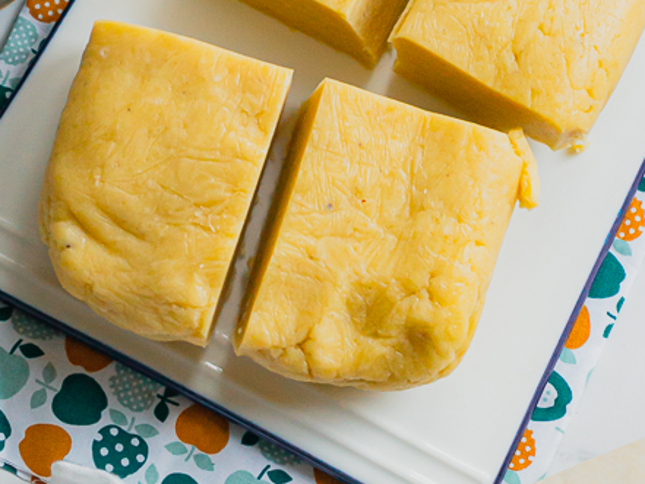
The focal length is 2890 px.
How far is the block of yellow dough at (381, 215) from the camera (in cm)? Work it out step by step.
Edges: (425, 110), (340, 386)
Actual span ≈ 9.0 cm
Span in the image = √((425 - 340)² + (386 - 110)²) = 289 px
Distance = focal length · actual span / span in the image = 2890 · 9.0 / 289 = 90.0 cm
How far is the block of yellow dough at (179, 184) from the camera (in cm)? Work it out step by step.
Edges: (204, 41), (114, 324)
Actual span ≈ 9.3 cm
Span in the image = √((204 - 114)² + (324 - 41)²) = 297 px
Distance = focal length · actual span / span in the image = 2890 · 9.3 / 297 = 90.5 cm
